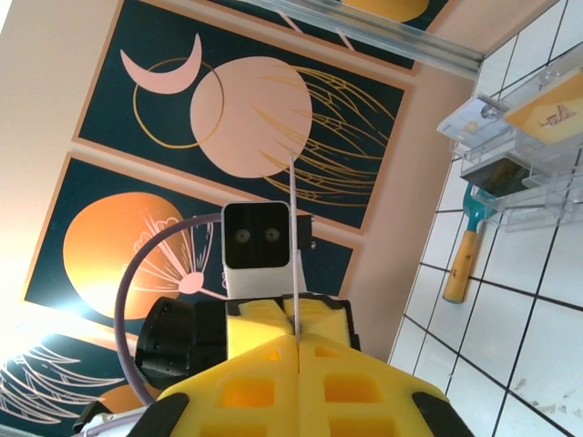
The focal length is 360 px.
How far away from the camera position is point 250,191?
0.740 m

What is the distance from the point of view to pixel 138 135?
74.2 cm

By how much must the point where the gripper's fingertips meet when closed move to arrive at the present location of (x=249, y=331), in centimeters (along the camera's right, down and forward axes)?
(-1.9, 1.0, 5.4)

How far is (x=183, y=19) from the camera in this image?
0.743 metres

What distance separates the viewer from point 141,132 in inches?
29.19

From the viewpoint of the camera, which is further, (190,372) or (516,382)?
(516,382)

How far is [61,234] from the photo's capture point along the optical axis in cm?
74.5

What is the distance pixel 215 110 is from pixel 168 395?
0.739 m

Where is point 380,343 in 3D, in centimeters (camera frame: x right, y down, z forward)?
(18.2, 24.8, 73.3)

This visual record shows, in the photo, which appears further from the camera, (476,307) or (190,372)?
(476,307)

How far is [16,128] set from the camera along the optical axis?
754mm

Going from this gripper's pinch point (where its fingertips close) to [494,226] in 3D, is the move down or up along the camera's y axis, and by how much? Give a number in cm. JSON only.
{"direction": "up", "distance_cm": 2.9}

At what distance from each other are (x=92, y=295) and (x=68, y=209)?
185 millimetres

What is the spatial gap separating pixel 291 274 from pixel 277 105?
586 millimetres

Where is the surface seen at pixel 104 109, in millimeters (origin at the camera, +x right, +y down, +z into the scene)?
(-390, -235, 746)

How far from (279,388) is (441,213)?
0.640 m

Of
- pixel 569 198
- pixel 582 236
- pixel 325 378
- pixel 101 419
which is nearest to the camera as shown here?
pixel 325 378

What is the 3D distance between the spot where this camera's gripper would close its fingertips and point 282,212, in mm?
139

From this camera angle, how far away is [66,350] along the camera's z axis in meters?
0.743

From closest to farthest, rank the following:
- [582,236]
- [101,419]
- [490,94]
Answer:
[582,236]
[101,419]
[490,94]

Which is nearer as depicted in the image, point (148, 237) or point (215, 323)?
point (215, 323)

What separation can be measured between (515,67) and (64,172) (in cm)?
85.3

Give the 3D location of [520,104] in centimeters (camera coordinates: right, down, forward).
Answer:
(20.6, -10.6, 32.0)

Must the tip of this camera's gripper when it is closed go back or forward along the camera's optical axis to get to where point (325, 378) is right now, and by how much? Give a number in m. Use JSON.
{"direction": "back", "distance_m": 0.025}

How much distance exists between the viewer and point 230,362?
0.075 metres

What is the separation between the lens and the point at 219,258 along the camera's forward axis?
2.381 ft

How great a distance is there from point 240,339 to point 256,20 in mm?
753
